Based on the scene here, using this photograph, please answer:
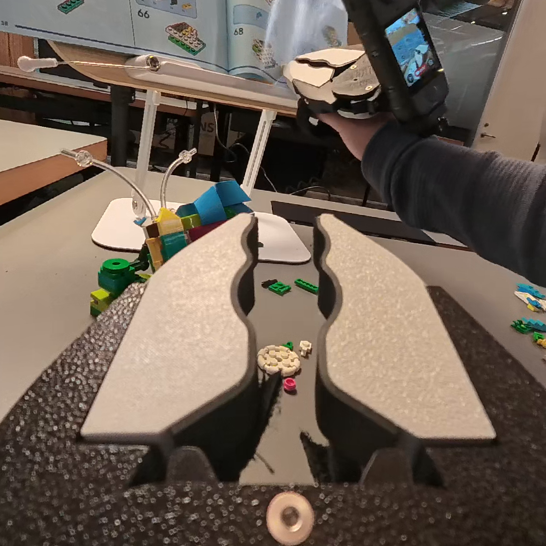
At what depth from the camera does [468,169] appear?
281 mm

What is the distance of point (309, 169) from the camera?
1.79m

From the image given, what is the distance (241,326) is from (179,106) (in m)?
1.70

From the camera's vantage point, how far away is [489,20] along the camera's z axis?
11.454ft

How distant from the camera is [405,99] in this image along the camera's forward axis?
0.908 feet

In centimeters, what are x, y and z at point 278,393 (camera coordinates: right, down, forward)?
(0.3, 6.9, 23.6)

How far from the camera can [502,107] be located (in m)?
3.82

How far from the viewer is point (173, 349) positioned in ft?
0.26

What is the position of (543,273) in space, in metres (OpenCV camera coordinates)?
(0.191, -0.001, 0.270)

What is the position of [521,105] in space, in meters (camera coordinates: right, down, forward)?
(2.547, -1.743, 3.813)

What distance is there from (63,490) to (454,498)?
0.05 metres

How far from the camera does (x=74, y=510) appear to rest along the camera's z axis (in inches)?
2.24

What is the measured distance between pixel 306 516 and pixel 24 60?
344 mm

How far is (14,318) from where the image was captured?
0.26 metres

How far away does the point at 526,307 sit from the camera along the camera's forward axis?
16.53 inches

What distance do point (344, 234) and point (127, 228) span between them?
0.35m

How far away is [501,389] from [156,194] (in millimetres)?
544
